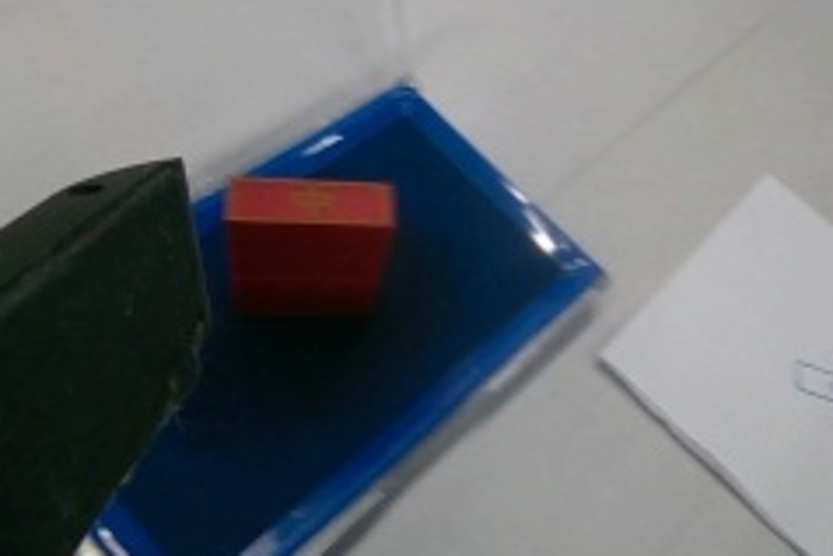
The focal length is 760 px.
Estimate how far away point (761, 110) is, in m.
0.289
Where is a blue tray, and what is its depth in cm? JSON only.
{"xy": [320, 396], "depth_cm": 17.4}
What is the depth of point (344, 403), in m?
0.175
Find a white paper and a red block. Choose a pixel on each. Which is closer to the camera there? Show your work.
White paper: pixel (785, 358), depth ≈ 23.3 cm
Red block: pixel (309, 229), depth ≈ 15.0 cm
Compare the depths: 15.0 < 23.3
Closer: red block
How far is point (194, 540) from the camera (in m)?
0.153
